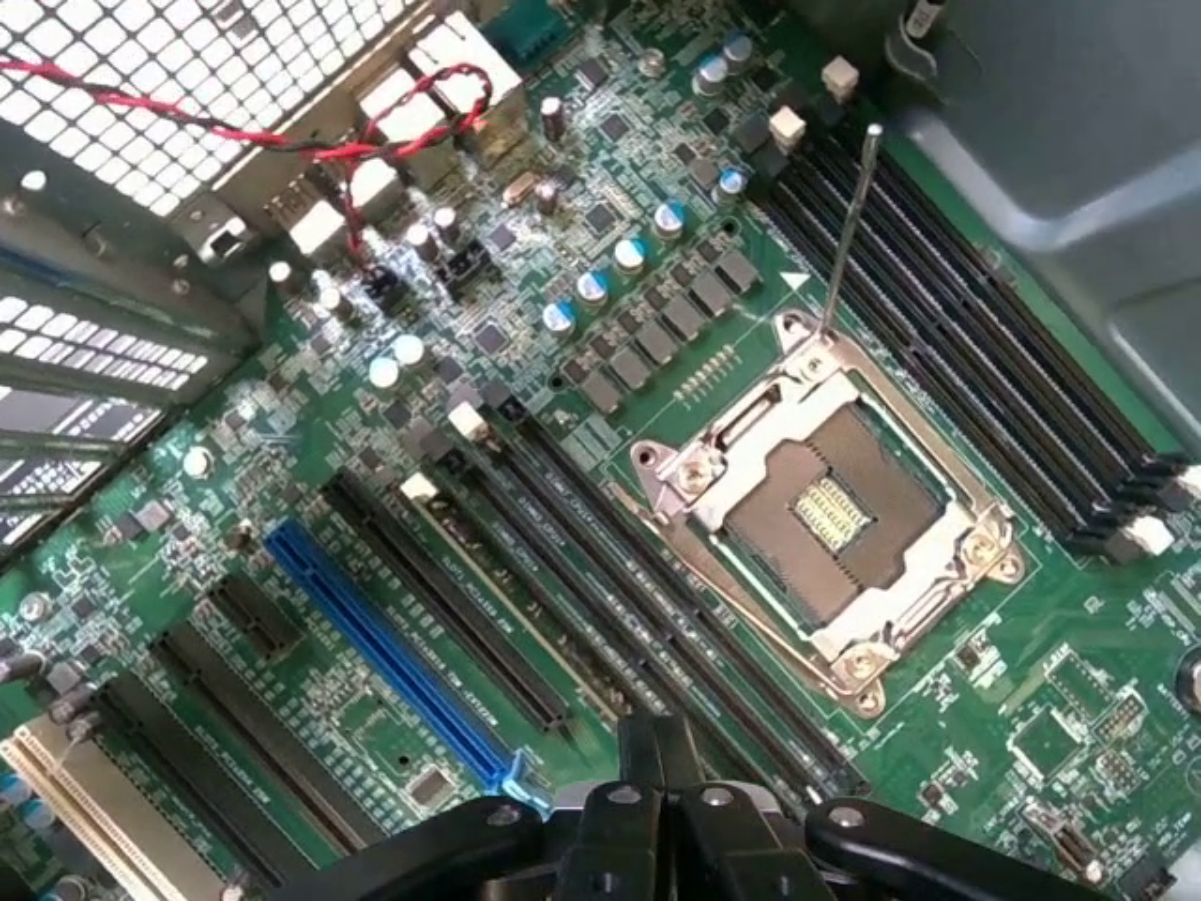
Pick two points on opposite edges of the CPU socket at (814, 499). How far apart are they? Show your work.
Actual size ≈ 8.4 cm
Edges: (728, 409), (932, 624)
Apparent size = sqrt((932 - 728)^2 + (624 - 409)^2) = 296 px
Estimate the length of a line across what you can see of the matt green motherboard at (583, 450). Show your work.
Actual size ≈ 29.5 cm
Edges: (149, 450), (1173, 450)
Apparent size = 1173 - 149 = 1024 px
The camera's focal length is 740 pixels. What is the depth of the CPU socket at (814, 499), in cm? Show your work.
Distance = focal length * actual size / apparent size = 740 * 8.4 / 296 = 21.0 cm
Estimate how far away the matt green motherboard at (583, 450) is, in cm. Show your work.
Distance = focal length * actual size / apparent size = 740 * 29.5 / 1024 = 21.3 cm
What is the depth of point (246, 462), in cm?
20.6
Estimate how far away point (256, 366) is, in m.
0.207
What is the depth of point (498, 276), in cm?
21.0
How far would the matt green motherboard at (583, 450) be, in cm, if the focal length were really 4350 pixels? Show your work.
Distance = focal length * actual size / apparent size = 4350 * 29.5 / 1024 = 125.3 cm
